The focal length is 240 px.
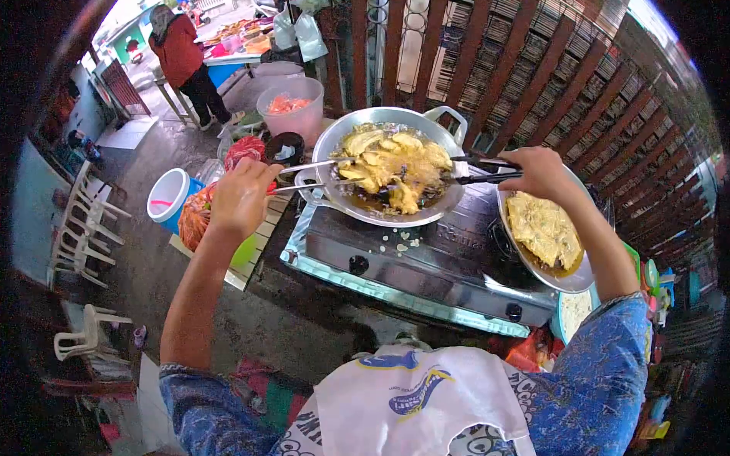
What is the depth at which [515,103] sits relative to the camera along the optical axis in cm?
98.6

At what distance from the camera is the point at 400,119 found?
55.5 centimetres

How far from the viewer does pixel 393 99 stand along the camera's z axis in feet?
3.994

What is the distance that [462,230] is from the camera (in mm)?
539

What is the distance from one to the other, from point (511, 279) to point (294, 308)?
108.3 cm

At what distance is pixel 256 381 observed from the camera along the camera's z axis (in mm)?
1051

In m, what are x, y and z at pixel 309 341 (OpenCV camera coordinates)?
(-0.302, 0.612, 1.148)

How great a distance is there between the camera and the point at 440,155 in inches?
20.00

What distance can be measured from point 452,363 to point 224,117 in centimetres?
234.5

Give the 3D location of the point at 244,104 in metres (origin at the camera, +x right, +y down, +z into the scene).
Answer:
(-1.167, -1.201, 1.836)

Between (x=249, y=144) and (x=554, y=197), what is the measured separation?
3.591ft

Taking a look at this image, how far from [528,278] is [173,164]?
2966mm

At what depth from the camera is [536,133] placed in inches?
40.78

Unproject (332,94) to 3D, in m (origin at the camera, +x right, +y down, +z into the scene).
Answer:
(-0.199, -0.811, 1.256)

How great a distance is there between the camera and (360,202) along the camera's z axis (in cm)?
46.6

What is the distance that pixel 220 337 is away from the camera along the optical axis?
3.827 ft

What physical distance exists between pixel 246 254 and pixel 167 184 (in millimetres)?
449
